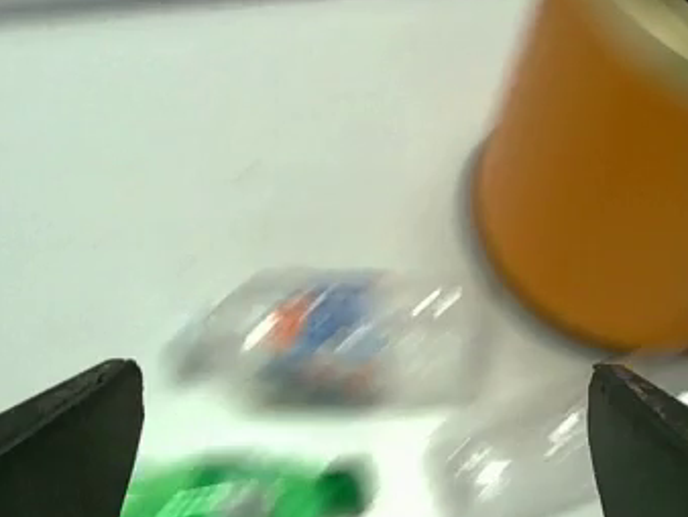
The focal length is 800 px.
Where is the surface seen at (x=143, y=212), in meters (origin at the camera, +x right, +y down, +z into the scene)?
(-0.139, -0.032, 0.567)

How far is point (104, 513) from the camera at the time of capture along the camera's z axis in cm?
13.4

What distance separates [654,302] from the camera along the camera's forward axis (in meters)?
0.454

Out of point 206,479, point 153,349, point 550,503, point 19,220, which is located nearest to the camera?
point 206,479

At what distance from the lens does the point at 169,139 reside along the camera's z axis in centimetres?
59.8

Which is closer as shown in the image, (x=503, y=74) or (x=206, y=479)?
(x=206, y=479)

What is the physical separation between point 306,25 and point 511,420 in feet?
1.173

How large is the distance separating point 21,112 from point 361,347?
0.324m

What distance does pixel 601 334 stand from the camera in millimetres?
502

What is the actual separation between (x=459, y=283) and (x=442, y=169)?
0.095m

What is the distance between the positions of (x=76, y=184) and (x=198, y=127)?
0.097 meters

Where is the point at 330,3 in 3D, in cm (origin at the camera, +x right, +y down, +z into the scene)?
(-1.0, -21.1, 67.1)

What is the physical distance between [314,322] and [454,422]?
0.388ft

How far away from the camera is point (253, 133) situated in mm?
605

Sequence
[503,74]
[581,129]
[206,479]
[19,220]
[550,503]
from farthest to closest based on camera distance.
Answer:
[503,74] > [19,220] > [550,503] > [206,479] > [581,129]

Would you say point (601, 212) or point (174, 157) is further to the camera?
point (174, 157)

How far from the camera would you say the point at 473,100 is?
630mm

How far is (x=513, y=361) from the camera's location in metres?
0.527

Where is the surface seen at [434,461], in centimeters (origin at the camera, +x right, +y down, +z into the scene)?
(5.7, 12.7, 49.3)

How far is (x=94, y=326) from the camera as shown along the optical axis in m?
0.525

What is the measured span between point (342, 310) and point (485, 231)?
120 millimetres

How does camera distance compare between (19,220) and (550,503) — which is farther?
(19,220)

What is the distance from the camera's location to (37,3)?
2.072ft
